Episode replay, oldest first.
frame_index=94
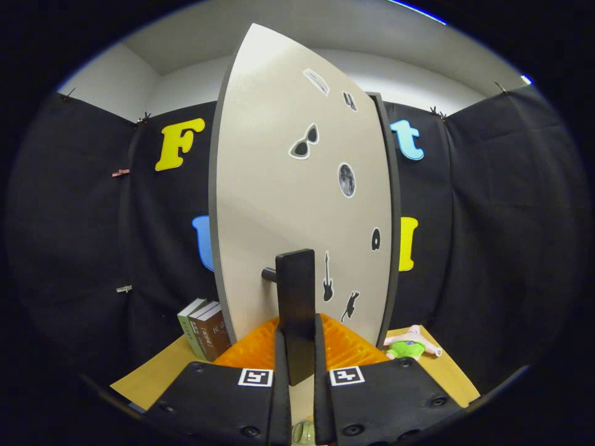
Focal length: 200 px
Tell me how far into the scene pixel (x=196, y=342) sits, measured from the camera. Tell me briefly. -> 13.3 cm or so.
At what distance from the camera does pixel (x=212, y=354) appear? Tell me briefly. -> Roughly 13.1 cm from the viewpoint.
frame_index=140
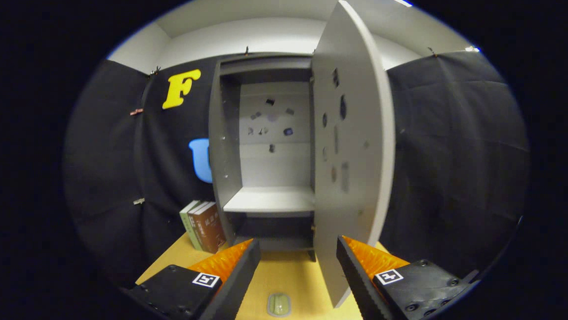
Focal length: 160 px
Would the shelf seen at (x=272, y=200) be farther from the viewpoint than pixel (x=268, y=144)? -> Nope.
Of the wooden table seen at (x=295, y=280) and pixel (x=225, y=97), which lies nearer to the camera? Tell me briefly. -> I'd say the wooden table seen at (x=295, y=280).
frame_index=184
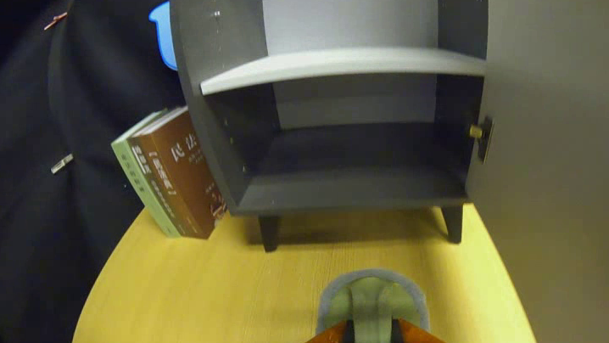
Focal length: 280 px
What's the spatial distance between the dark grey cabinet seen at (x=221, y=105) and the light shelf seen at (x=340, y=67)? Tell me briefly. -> About 4.3 cm apart.
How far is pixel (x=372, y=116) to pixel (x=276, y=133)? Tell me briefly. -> approx 5.2 cm
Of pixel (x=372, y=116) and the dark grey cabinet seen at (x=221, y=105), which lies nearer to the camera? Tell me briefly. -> The dark grey cabinet seen at (x=221, y=105) is nearer.
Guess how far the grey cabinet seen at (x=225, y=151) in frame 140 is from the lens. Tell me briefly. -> Approximately 16.1 cm.
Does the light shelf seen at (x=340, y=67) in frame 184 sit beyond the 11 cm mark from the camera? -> Nope.
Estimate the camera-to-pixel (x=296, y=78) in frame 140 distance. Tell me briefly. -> Roughly 18.1 cm from the viewpoint.
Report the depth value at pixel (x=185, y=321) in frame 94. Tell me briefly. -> The depth is 13.0 cm.
